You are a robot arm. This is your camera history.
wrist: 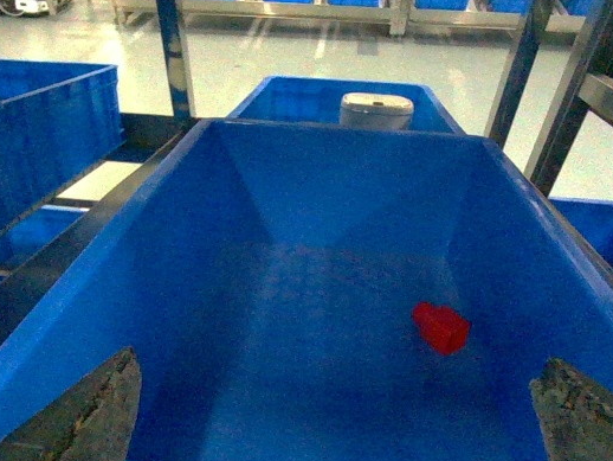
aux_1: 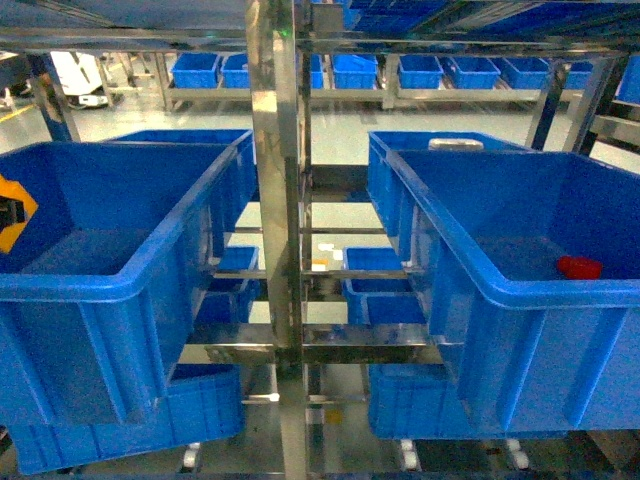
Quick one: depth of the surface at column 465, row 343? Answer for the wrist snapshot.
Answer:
~502 mm
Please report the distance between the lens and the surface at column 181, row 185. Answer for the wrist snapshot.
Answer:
~470 mm
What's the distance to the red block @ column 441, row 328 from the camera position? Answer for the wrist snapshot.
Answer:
~483 mm
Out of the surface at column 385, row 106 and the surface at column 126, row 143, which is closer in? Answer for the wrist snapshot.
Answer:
The surface at column 385, row 106
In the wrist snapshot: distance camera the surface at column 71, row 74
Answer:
~1031 mm
